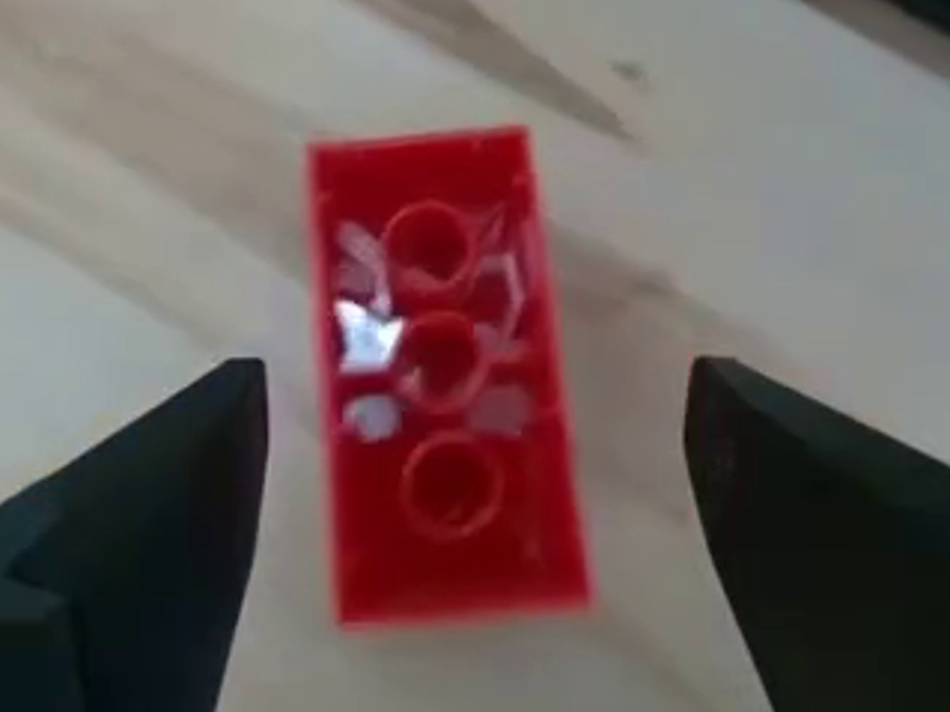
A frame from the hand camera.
Prompt: Okay, and how long is the red studded plastic brick at pixel <448, 424>?
a. 6.4 cm
b. 12.1 cm
Response: a.

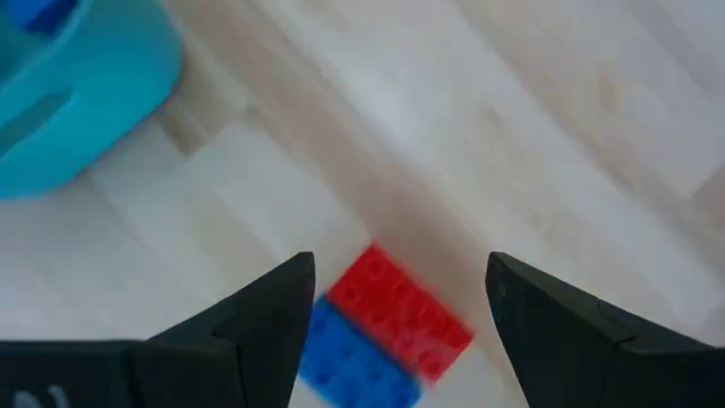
Prompt: Okay, and how long is the red block at pixel <389, 306>?
a. 24.3 cm
b. 9.7 cm
c. 6.1 cm
d. 15.3 cm
Response: c.

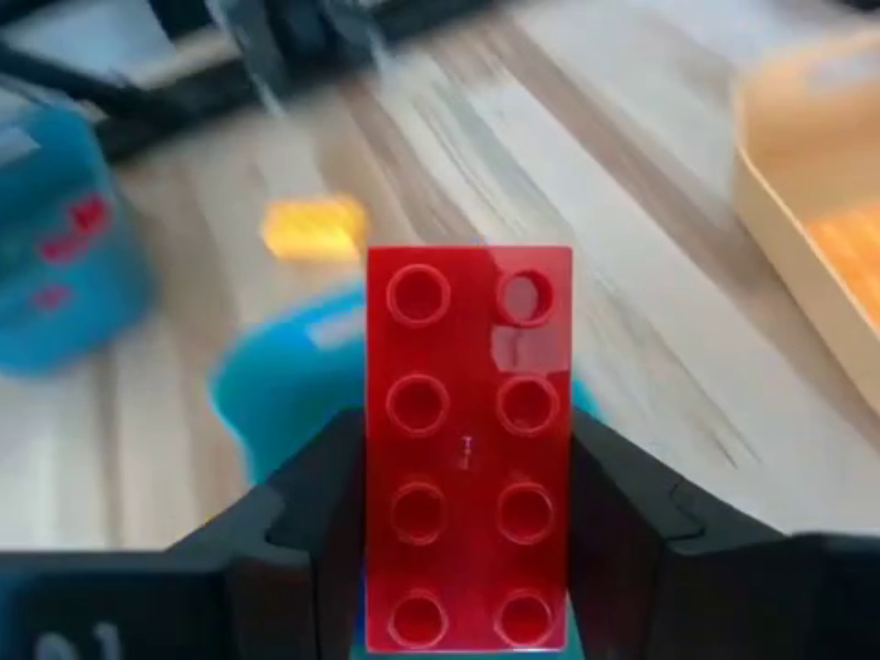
Prompt: Okay, and how long is the yellow block at pixel <314, 228>?
a. 7.2 cm
b. 26.2 cm
c. 3.8 cm
d. 13.7 cm
Response: a.

